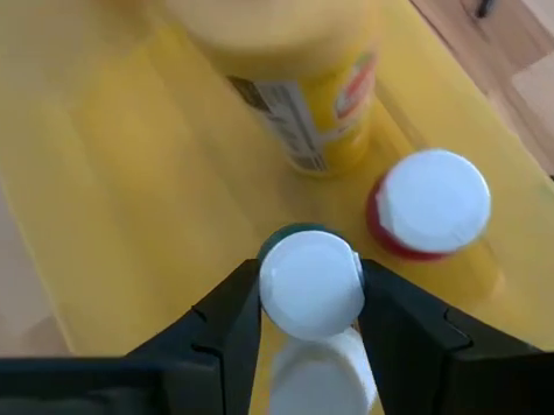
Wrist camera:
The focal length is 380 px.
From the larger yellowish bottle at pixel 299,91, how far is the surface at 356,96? 0.028 meters.
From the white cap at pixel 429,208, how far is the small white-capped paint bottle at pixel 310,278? 0.036 meters.
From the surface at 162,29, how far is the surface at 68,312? 0.188 meters.
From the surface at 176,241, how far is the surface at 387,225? 0.150 meters.
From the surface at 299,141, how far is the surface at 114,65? 0.170 meters.
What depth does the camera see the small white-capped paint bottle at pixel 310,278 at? 0.094 meters.
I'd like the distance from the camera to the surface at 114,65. 0.244 meters.
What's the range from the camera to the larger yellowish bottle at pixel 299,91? 0.095 meters.
